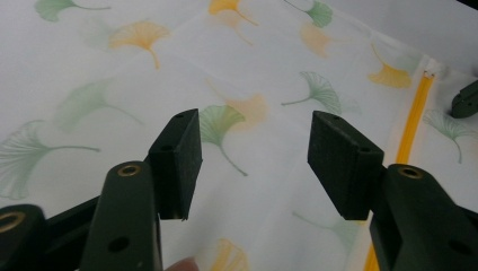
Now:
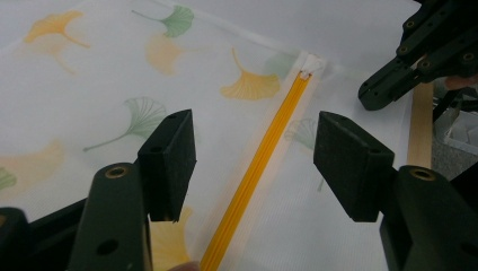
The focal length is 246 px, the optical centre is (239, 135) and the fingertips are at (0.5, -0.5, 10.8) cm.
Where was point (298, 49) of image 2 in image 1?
[419, 52]
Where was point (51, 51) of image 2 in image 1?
[230, 24]
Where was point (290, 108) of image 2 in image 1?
[422, 99]
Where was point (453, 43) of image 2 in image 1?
out of view
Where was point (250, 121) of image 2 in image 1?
[395, 104]
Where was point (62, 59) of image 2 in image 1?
[240, 31]
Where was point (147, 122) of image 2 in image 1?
[321, 91]
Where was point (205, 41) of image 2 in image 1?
[346, 34]
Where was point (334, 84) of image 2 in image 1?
[452, 86]
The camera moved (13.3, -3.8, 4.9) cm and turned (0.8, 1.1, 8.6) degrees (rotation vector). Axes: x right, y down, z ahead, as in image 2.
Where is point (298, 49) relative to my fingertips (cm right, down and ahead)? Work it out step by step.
Same point in image 1: (419, 52)
Lens distortion: small
Corrected for the turn = (419, 52) rotated by (-0.8, -1.1, -8.6) degrees = (397, 32)
Disparity in x = 397 − 298 = 99 px
Pixels from centre = 397 − 239 = 158 px
Depth = (focal length × move right − pixels from centre × move ahead) ÷ disparity = (246 × 13.3 − 158 × 4.9) ÷ 99 = (3271.8 − 774.2) ÷ 99 = 2497.6 ÷ 99 = 25.2 cm
Right of the camera = (x − centre x) × depth ÷ focal length = (298 − 239) × 25.2 ÷ 246 = 6.0 cm
Down from the camera = (y − centre y) × depth ÷ focal length = (49 − 135) × 25.2 ÷ 246 = -8.8 cm
From the fingertips = (right, down, depth) − fingertips = (6.0, -8.8, 25.2) − (0.5, -0.5, 10.8) = (5.5, -8.3, 14.4) cm
Is that point where the fingertips would close? no
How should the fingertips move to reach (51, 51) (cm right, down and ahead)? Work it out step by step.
Same point in image 1: (230, 24)
Lens distortion: small
Corrected for the turn = (230, 24) rotated by (-0.8, -1.1, -8.6) degrees = (209, 31)
Disparity in x = 209 − 51 = 158 px
Pixels from centre = 209 − 239 = -30 px
Depth = (focal length × move right − pixels from centre × move ahead) ÷ disparity = (246 × 13.3 − (-30) × 4.9) ÷ 158 = (3271.8 − (-147)) ÷ 158 = 3418.8 ÷ 158 = 21.6 cm
Right of the camera ≈ -16.7 cm
Down from the camera ≈ -7.5 cm
From the fingertips = (right, down, depth) − fingertips = (-16.7, -7.5, 21.6) − (0.5, -0.5, 10.8) = (-17.2, -7.0, 10.8) cm
Is that point where the fingertips would close? no
